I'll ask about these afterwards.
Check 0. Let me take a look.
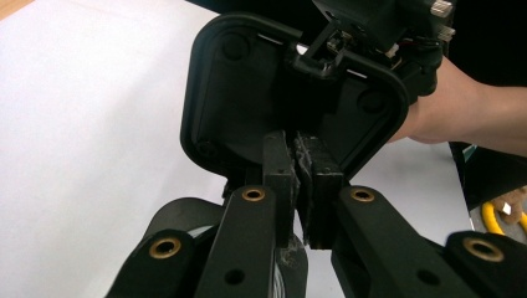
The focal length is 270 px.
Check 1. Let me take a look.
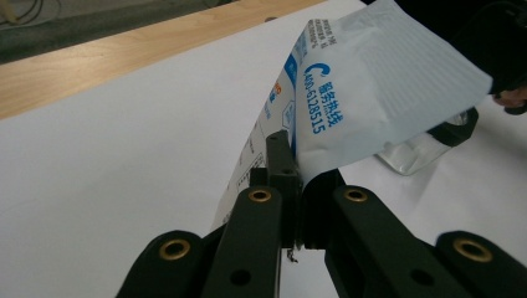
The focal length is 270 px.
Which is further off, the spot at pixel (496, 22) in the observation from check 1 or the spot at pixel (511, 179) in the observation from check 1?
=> spot at pixel (511, 179) in the observation from check 1
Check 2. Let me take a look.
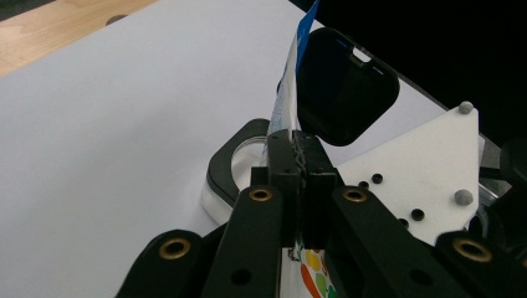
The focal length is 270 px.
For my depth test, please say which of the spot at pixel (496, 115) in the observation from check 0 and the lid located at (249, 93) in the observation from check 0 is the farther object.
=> spot at pixel (496, 115) in the observation from check 0
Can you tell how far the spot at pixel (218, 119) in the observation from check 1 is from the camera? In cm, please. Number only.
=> 28.5
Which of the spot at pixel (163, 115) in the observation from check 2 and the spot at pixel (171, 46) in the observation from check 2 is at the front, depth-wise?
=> spot at pixel (163, 115) in the observation from check 2
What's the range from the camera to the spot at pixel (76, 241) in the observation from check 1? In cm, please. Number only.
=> 18.8
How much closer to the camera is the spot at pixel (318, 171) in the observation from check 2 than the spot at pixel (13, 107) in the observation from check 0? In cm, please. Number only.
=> 13.0
